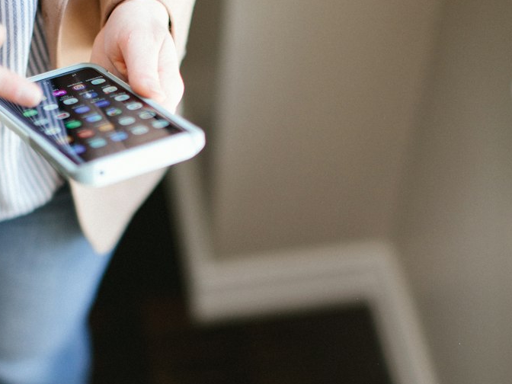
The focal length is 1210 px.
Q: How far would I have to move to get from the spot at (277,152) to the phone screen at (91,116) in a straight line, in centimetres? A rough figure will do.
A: 55 centimetres
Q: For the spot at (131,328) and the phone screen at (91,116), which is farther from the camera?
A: the spot at (131,328)
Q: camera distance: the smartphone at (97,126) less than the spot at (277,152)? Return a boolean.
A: true
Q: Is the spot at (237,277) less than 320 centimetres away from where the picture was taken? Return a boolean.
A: true
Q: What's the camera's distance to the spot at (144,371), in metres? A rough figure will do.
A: 1.36 metres
